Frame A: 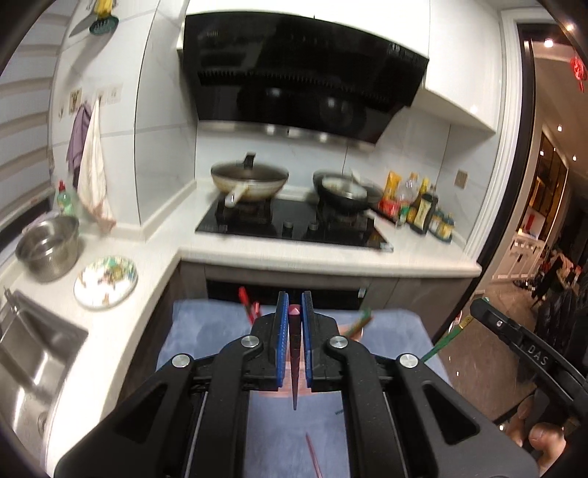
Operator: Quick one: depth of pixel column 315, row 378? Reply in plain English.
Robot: It's about 6.5 centimeters away.
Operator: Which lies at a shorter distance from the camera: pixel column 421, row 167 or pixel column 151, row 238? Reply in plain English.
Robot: Pretty sure it's pixel column 151, row 238.
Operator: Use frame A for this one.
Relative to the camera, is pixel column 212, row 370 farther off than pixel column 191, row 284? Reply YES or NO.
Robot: NO
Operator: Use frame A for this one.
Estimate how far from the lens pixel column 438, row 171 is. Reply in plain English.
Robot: 119.1 centimeters or so.
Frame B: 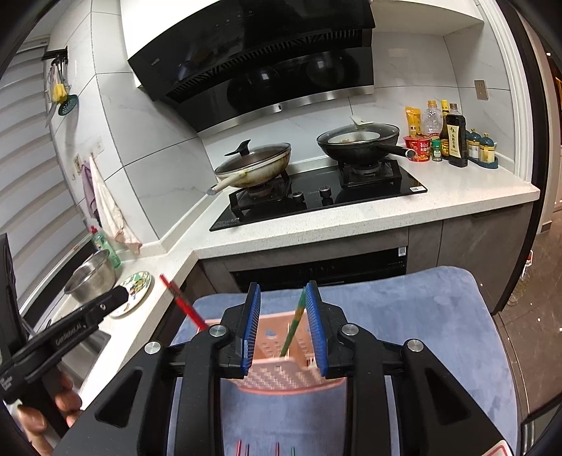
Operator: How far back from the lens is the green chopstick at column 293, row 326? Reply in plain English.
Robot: It's roughly 21.0 centimeters from the lens.
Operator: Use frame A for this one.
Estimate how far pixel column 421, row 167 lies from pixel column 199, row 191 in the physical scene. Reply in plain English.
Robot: Close to 128.9 centimeters.
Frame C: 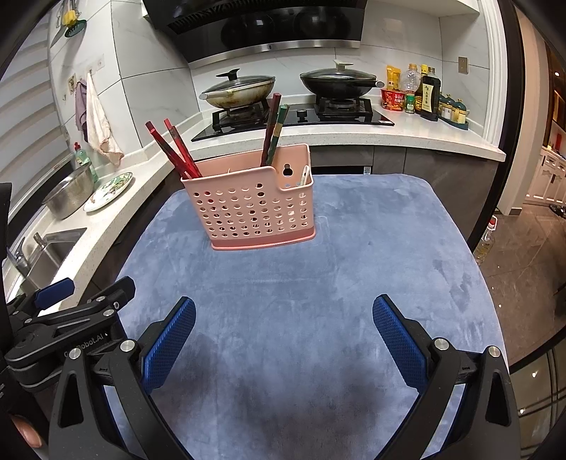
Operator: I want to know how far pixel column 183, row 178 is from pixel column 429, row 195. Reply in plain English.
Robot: I'd say 49.6 centimeters.
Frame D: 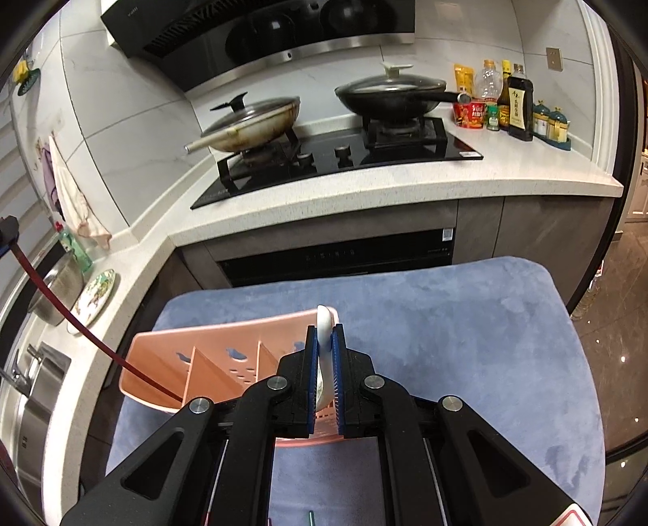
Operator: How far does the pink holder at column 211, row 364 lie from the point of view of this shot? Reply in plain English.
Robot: 19.5 centimeters from the camera.
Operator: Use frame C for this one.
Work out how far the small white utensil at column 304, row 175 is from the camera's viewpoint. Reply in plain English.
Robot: Maybe 32.4 centimeters.
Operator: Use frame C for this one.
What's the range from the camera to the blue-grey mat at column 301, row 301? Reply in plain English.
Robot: Maybe 28.9 centimeters.
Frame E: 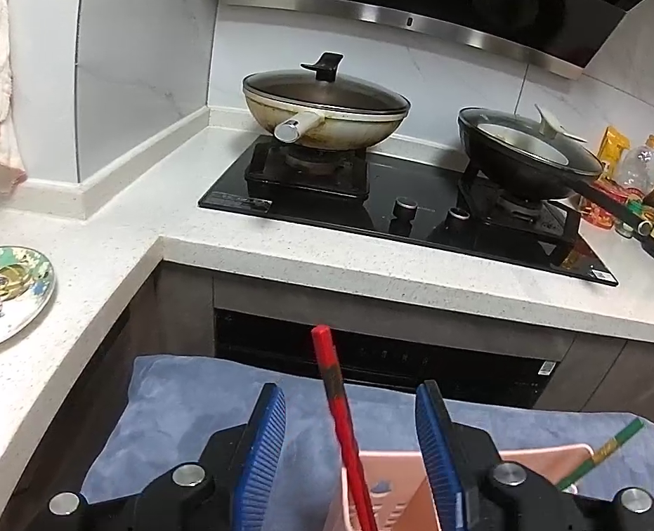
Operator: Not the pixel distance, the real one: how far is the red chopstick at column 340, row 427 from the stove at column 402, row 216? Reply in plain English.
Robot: Looks like 52.2 centimeters.
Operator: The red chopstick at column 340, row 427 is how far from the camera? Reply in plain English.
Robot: Approximately 21.8 centimeters.
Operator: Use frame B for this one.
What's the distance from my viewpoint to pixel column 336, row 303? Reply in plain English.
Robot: About 41.6 centimeters.
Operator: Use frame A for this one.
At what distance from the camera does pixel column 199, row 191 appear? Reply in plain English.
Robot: 110.0 centimeters, roughly.
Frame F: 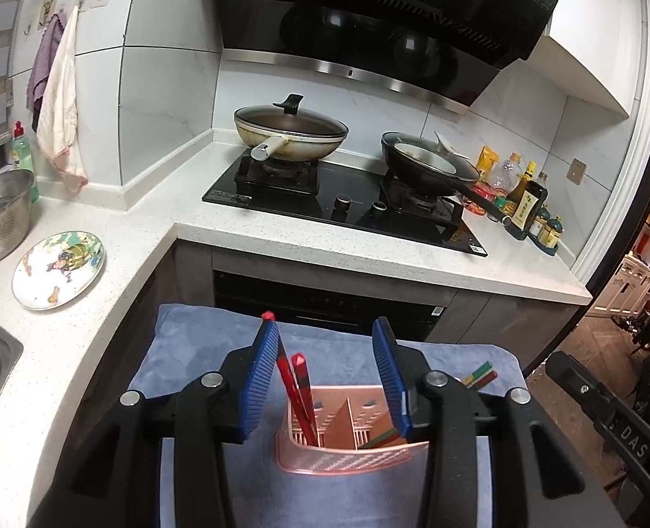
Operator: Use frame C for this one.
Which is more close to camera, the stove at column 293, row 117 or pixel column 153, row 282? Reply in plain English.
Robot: That would be pixel column 153, row 282.
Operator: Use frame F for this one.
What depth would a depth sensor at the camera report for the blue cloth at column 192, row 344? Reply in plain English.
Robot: About 39.6 centimeters from the camera.
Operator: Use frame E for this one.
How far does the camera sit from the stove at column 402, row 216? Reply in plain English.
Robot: I'd say 69.9 centimeters.
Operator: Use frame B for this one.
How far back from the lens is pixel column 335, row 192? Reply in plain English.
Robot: Approximately 72.7 centimeters.
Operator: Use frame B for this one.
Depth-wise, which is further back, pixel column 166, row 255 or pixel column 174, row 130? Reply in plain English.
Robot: Pixel column 174, row 130 lies farther out.
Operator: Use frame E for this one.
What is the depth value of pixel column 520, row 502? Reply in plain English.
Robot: Looks like 6.4 centimeters.
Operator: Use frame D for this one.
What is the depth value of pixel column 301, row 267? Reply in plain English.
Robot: 61.1 centimeters, roughly.
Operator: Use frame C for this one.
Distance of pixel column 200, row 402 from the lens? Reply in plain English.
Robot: Its depth is about 19.7 centimeters.
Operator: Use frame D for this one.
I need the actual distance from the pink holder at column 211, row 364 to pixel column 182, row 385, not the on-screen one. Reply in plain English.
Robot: ~6.1 centimeters
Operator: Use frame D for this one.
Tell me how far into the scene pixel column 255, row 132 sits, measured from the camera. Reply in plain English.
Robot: It's 56.5 centimeters away.
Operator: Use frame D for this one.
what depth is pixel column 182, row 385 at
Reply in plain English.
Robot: Depth: 20.9 centimeters.
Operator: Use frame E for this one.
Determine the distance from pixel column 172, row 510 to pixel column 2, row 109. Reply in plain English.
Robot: About 65.1 centimeters, straight-line.
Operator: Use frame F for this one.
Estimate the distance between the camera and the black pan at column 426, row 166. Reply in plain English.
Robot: I'd estimate 67.8 centimeters.
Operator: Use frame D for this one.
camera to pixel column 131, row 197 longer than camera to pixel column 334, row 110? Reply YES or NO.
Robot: NO
